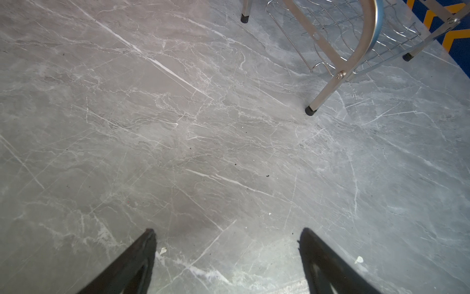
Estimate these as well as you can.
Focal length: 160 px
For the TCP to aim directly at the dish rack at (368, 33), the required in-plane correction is 144 mm right and 107 mm up.
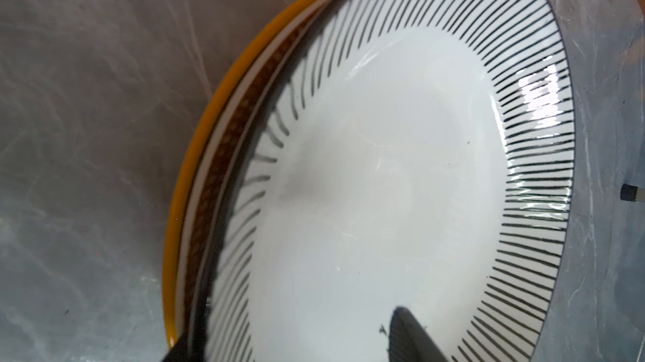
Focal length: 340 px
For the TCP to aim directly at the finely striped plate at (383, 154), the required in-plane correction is 34 mm right and 15 mm up.
